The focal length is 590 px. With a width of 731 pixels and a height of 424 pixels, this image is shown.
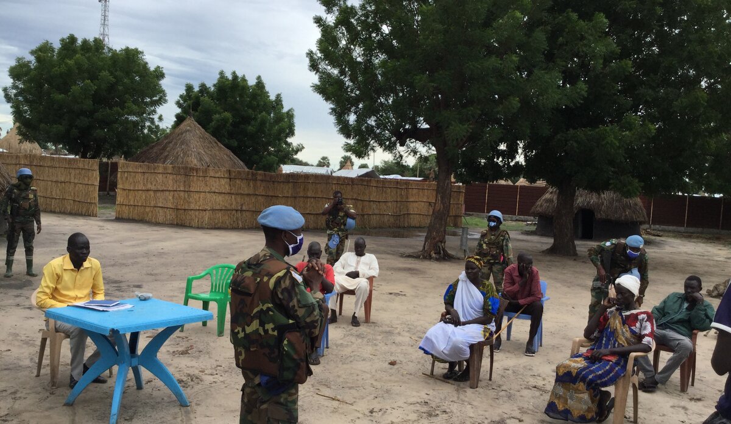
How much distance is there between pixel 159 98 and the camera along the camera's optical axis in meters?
30.4

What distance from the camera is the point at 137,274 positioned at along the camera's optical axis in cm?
1057

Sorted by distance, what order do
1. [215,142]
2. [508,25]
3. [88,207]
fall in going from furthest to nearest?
[215,142] → [88,207] → [508,25]

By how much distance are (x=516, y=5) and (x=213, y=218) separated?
1123cm

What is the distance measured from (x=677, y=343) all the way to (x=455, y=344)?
2347 millimetres

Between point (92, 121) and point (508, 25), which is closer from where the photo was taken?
point (508, 25)

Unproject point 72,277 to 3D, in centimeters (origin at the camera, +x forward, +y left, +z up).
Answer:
(544, 268, -60)

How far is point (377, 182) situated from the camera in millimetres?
23438

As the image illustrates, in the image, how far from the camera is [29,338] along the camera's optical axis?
6.45m

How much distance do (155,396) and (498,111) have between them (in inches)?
428

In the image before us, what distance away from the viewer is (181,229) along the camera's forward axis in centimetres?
1834

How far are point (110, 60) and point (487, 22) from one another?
20.8 meters

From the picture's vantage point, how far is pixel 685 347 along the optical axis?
19.9ft

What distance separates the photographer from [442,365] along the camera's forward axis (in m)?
6.72

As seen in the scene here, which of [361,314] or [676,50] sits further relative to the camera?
[676,50]

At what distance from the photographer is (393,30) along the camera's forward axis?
14.7m

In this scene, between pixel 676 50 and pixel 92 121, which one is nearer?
pixel 676 50

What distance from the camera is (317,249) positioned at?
7.35m

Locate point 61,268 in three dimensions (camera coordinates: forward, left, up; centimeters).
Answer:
(538, 275, -51)

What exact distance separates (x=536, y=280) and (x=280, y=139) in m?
28.3

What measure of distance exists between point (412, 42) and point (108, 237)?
29.6 ft

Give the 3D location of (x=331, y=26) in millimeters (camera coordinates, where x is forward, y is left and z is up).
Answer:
(15656, 908, 4888)

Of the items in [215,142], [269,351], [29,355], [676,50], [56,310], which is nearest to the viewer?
[269,351]
